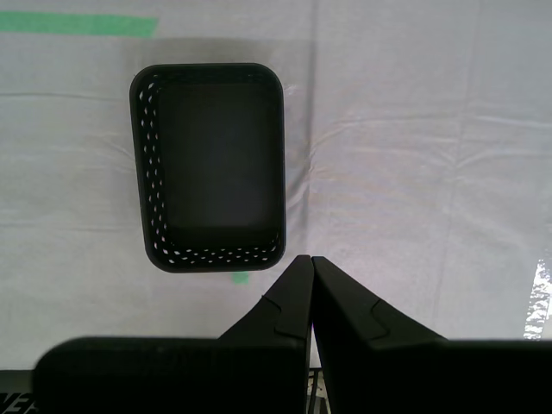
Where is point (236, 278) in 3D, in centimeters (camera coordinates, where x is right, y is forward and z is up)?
(-5.4, 40.0, -8.3)

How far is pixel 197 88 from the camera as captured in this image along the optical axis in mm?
348

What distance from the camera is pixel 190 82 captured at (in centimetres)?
34.1

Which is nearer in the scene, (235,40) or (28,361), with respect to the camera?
(235,40)

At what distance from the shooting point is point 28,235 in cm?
37.8

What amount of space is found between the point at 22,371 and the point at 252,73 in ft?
1.48

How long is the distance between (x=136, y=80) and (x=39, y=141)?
151 mm

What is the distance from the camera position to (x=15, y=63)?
33.7 cm

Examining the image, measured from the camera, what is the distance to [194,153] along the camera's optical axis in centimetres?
36.2

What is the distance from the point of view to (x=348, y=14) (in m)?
0.34

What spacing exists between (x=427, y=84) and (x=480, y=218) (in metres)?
0.17

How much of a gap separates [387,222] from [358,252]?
49 mm

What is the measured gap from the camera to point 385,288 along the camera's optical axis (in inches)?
16.19

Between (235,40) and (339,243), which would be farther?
(339,243)

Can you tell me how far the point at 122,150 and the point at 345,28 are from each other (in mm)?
269

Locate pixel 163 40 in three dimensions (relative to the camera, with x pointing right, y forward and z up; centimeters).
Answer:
(-12.1, 33.8, 17.2)

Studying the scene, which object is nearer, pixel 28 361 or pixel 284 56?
pixel 284 56

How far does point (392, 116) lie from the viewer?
0.36m

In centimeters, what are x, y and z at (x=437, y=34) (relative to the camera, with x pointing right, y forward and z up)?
(16.4, 34.9, 18.3)

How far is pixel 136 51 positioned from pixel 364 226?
0.31 m

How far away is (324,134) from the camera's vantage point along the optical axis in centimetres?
36.6
